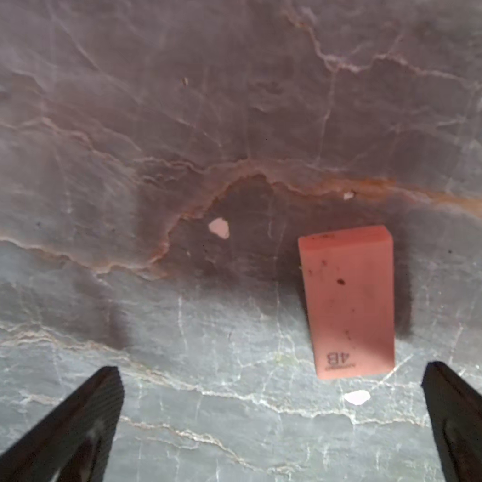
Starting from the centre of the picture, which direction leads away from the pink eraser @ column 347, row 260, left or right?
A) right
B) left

B

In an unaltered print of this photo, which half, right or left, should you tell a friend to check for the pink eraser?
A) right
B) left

A

